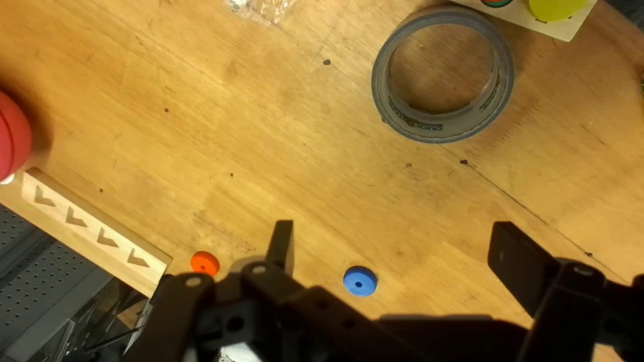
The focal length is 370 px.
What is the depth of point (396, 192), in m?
0.356
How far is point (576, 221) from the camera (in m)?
0.320
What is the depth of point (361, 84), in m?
0.312
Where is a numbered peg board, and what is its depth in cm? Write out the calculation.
Position in the image: (117, 244)
Endpoints: (22, 187), (160, 278)
Apparent span = √((160 − 22)² + (278 − 187)²) = 165 px
Real span ≈ 22.1 cm
Distance = focal length × real span ÷ apparent span = 370 × 22.1 ÷ 165 = 49.6 cm
